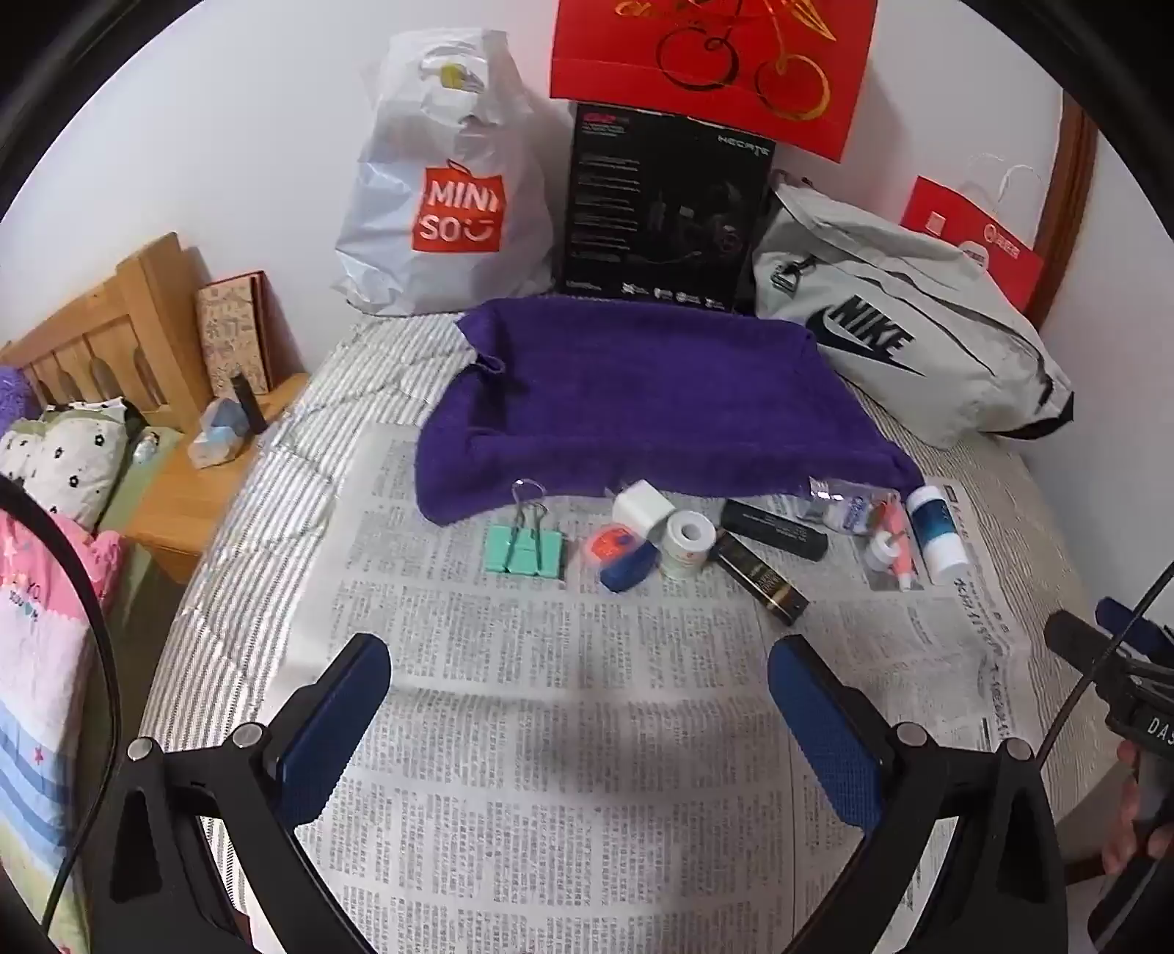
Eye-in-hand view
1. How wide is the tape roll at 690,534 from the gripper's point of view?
About 2.7 centimeters.
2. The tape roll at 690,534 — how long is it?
About 4.0 centimeters.
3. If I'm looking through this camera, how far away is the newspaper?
About 18.0 centimeters.
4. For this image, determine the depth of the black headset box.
About 38.2 centimeters.
